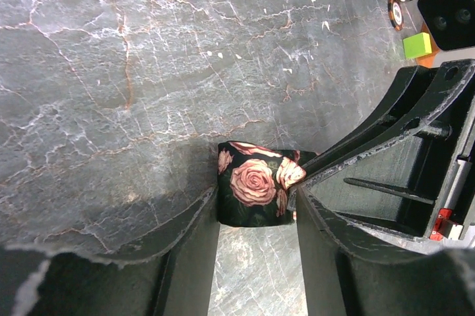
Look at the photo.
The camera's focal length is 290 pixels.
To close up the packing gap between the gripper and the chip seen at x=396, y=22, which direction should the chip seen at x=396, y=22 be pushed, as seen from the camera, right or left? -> left
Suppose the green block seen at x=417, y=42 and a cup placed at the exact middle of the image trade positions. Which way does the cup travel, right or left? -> right
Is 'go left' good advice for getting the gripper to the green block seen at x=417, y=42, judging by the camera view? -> no
